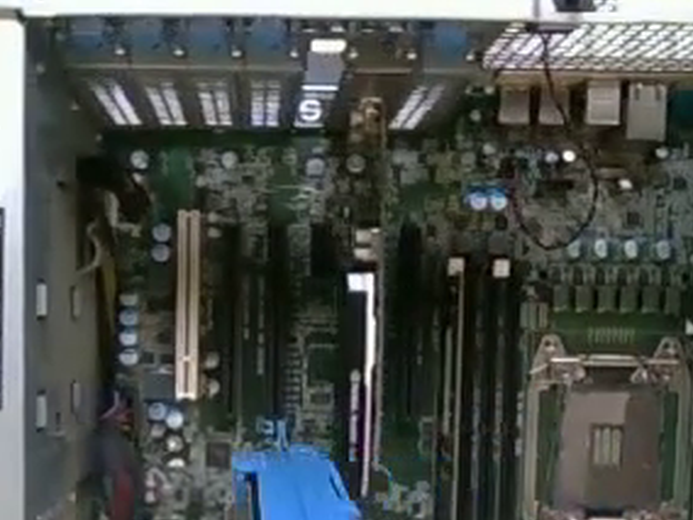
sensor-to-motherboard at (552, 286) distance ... 45.6cm
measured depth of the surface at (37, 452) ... 31.0cm
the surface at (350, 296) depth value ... 38.3cm
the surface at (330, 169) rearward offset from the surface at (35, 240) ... 14.1cm
